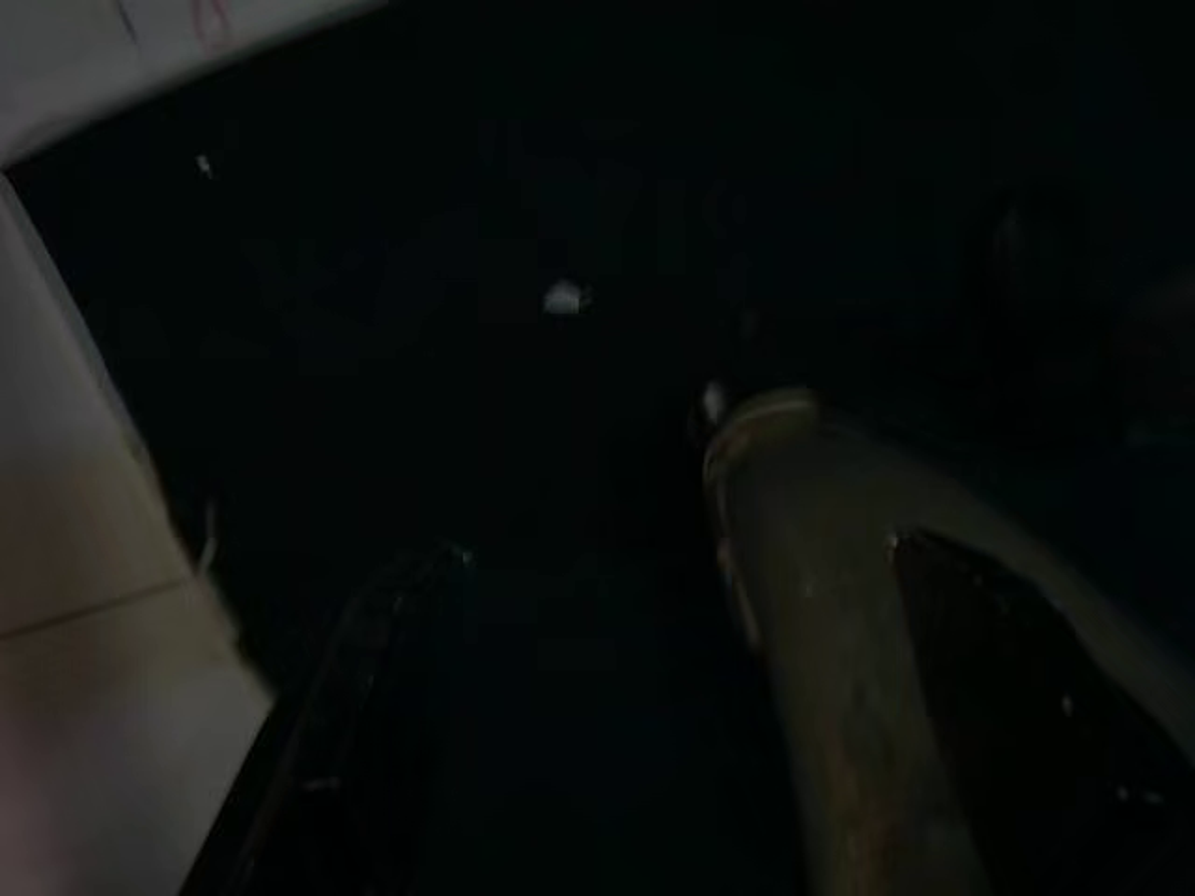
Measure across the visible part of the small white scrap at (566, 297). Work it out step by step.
Physical size ≈ 3.3 cm
Opposite edges: (544, 297), (590, 297)
Apparent size = 590 - 544 = 46 px
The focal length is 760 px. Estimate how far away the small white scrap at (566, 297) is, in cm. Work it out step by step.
Distance = focal length × physical size / apparent size = 760 × 3.3 / 46 = 54.5 cm
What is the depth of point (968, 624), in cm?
8.9
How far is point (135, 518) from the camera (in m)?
0.53
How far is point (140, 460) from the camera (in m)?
0.53
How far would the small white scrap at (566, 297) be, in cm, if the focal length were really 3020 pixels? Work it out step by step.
Distance = focal length × physical size / apparent size = 3020 × 3.3 / 46 = 216.7 cm
